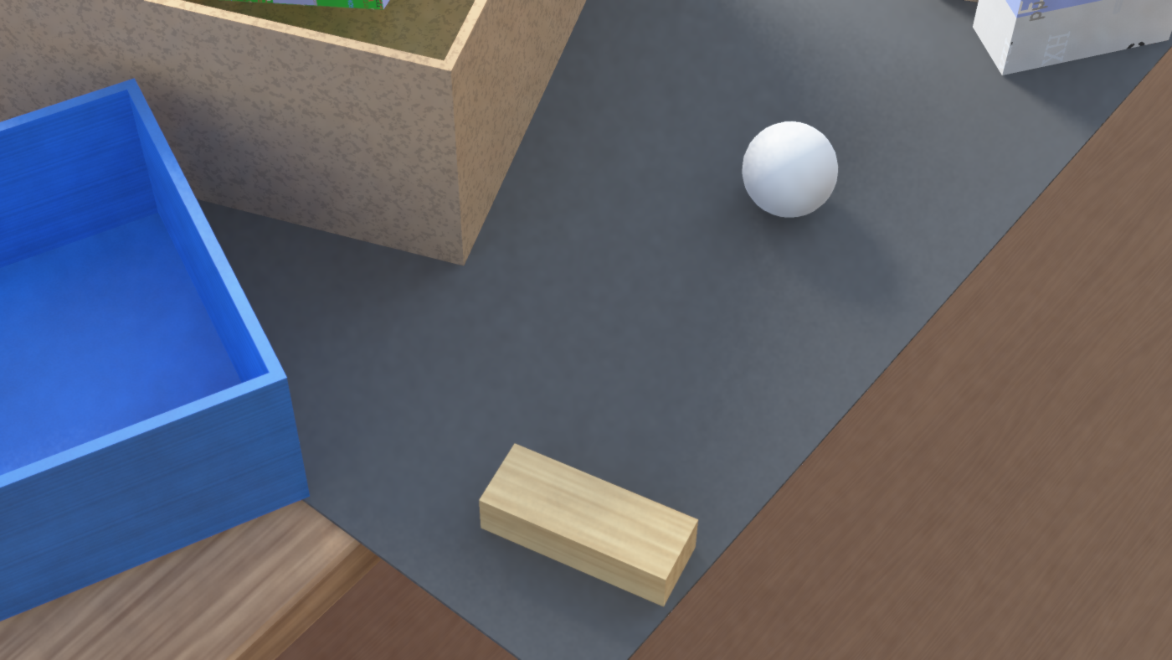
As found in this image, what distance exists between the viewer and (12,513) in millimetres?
692

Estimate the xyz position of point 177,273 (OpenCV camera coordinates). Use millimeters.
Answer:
(-180, -25, 840)

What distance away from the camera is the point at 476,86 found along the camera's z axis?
796mm

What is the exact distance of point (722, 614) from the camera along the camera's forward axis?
4.788ft

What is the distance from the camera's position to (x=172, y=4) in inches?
30.55

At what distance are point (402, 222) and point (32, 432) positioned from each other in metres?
0.180

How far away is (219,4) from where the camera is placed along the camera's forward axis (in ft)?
3.107

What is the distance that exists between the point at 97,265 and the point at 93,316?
2.8cm

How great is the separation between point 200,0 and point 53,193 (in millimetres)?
167

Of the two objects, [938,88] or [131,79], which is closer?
[131,79]

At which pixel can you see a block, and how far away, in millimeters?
[588,523], 742 millimeters

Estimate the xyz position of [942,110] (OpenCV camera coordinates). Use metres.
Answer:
(0.170, -0.105, 0.910)

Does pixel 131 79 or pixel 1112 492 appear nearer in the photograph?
pixel 131 79

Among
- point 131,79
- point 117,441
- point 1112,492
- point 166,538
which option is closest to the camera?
point 117,441

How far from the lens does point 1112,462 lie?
154.8 centimetres

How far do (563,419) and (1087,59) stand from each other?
334mm

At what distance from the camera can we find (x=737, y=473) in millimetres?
782

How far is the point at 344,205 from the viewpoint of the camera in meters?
0.841
